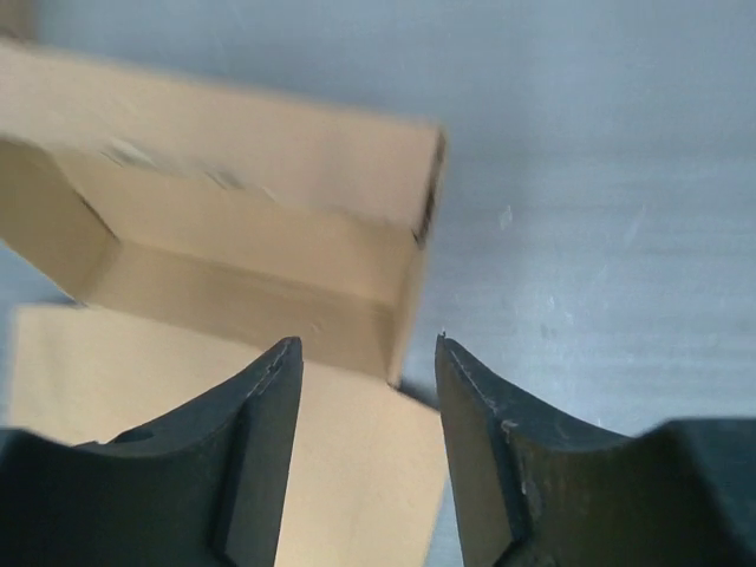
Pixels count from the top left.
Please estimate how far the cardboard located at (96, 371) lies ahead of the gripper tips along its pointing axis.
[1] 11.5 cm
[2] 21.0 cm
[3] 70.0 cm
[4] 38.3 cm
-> [1]
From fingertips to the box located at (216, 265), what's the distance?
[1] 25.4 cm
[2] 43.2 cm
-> [1]
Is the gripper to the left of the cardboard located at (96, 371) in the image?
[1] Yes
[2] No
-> [2]
